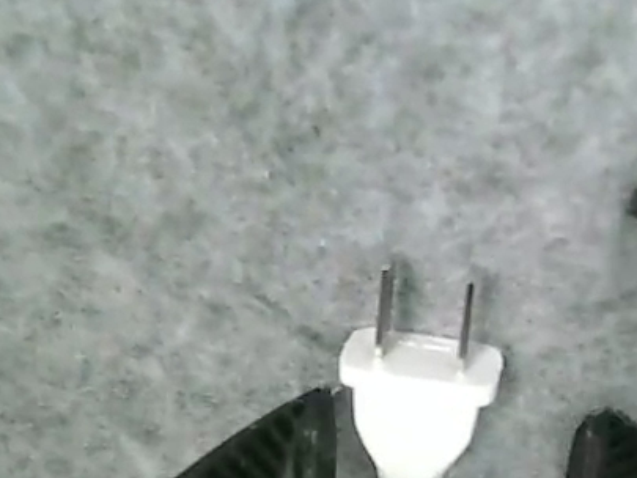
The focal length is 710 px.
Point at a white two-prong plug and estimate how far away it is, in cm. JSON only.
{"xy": [420, 382], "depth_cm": 12.1}
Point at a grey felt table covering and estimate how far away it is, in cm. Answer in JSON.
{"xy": [96, 139], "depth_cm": 12.0}
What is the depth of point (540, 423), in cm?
12.7
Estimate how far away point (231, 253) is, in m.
0.124
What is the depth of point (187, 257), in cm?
12.7
